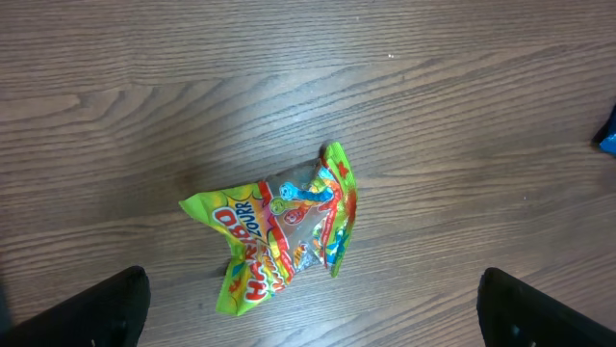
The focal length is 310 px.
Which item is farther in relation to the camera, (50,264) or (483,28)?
(483,28)

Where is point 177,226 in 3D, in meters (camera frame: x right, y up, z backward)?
(-0.135, -0.053, -0.318)

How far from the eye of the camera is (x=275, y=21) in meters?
0.311

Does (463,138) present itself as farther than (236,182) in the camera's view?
Yes

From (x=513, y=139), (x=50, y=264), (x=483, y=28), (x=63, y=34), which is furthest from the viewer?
(x=513, y=139)

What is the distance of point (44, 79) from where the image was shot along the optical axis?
27.9 centimetres

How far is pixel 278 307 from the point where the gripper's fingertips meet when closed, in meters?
0.282

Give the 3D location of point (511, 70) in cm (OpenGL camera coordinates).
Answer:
(24.0, 12.4, -36.8)

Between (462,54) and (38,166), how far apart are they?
0.450 m

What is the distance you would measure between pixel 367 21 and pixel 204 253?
11.70 inches

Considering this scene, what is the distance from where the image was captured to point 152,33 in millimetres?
291

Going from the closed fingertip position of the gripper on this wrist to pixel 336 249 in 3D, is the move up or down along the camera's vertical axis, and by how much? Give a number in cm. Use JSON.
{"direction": "down", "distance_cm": 4.3}

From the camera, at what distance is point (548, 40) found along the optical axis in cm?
37.3

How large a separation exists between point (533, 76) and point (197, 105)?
1.284 ft

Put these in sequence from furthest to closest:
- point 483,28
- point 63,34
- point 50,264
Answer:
point 483,28, point 50,264, point 63,34

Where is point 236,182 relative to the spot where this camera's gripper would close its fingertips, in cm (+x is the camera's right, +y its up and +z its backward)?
(-7.5, 2.6, -22.9)

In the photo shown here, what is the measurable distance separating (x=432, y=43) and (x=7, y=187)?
448mm

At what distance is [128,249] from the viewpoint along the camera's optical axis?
1.022ft

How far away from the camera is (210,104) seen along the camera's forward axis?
1.015ft

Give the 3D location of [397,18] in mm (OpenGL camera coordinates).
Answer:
(95, 168, -334)

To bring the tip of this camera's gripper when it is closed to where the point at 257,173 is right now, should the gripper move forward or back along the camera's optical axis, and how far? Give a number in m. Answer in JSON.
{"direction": "forward", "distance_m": 0.231}

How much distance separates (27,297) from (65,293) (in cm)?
3.2

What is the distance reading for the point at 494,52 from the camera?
1.185 ft

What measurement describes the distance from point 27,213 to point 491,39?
0.517 metres

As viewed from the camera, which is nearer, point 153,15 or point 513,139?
point 153,15

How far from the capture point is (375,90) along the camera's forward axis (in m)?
0.340

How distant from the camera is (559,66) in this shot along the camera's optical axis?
14.96 inches
